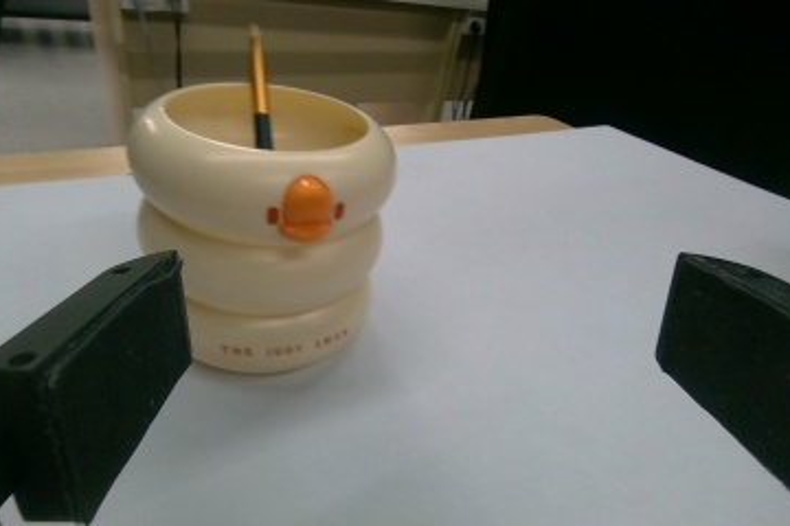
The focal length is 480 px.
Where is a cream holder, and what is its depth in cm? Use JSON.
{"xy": [264, 213], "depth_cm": 15.4}
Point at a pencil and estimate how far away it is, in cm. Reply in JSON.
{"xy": [262, 104], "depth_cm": 20.6}
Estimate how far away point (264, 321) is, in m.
0.186
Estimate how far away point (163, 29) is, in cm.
133.9
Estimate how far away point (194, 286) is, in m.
0.177
